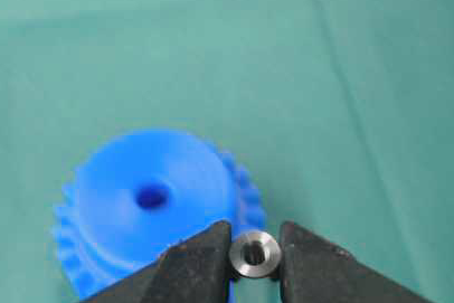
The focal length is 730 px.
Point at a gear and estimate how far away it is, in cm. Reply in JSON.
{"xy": [153, 218], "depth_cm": 25.8}
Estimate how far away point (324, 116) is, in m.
0.334
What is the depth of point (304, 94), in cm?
34.1
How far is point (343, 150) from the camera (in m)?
0.325
